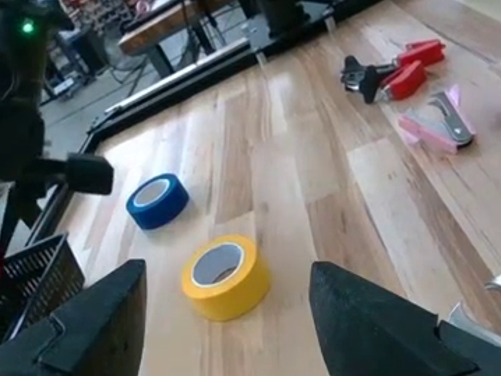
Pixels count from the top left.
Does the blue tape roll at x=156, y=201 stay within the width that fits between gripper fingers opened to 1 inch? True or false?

False.

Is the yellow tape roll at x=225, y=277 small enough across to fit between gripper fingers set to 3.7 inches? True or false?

True.

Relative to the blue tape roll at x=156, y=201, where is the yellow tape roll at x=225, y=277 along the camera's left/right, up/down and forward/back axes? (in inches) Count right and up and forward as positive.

2.3, -2.2, -5.1

